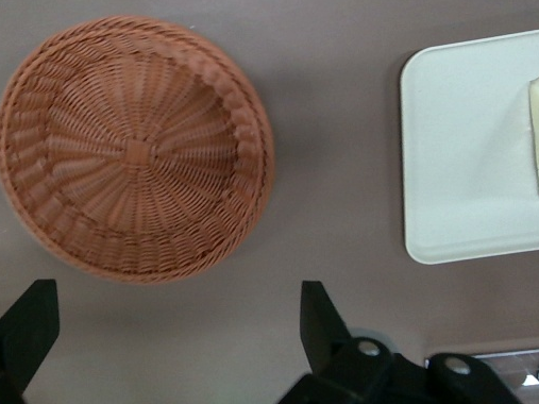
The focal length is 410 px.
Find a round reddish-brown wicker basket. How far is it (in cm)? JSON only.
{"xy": [136, 149], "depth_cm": 47.3}
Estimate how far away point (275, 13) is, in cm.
43.4
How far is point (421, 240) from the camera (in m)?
0.511
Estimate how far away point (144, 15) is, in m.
0.437
